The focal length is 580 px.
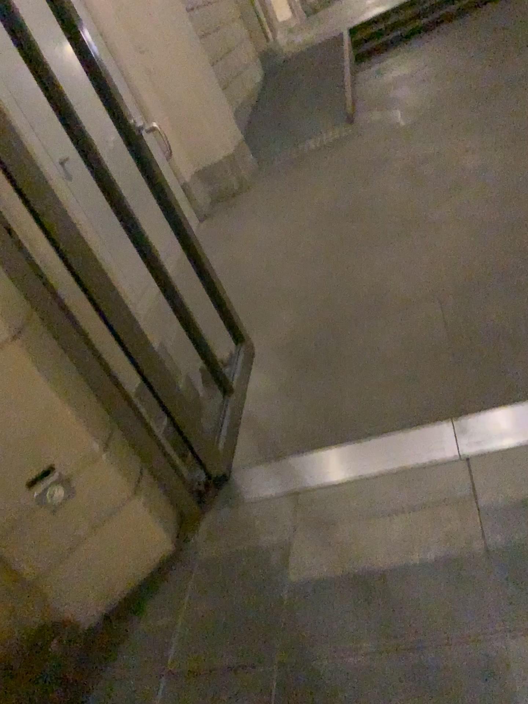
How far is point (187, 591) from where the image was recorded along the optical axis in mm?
1636

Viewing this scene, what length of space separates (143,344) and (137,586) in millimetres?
720

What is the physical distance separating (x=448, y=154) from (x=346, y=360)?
212 cm

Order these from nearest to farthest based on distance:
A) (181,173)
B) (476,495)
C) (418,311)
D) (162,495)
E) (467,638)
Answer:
(467,638)
(476,495)
(162,495)
(418,311)
(181,173)

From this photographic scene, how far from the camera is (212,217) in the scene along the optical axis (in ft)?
15.5

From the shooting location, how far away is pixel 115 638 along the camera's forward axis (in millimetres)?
1608

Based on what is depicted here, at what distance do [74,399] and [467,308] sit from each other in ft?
4.76

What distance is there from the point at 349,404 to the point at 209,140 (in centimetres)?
352

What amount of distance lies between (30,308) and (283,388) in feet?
3.52

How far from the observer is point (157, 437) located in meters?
1.96

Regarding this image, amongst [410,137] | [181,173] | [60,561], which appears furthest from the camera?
[181,173]

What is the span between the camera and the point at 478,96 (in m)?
4.58

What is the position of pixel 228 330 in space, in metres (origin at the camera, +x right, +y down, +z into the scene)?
(-0.15, -0.06, 2.52)

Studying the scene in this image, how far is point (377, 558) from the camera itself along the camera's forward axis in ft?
4.79

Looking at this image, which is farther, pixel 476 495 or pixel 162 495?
pixel 162 495

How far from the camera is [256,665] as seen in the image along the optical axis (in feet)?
4.46

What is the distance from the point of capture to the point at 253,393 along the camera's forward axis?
2.34 m

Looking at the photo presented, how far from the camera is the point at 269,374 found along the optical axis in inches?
95.0

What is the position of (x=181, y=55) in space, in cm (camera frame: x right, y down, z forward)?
(-64, -230, 463)

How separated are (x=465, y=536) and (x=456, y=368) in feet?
2.21

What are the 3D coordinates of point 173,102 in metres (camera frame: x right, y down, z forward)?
(-0.71, -1.93, 4.64)

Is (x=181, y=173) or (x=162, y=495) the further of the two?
(x=181, y=173)

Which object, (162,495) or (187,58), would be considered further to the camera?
(187,58)
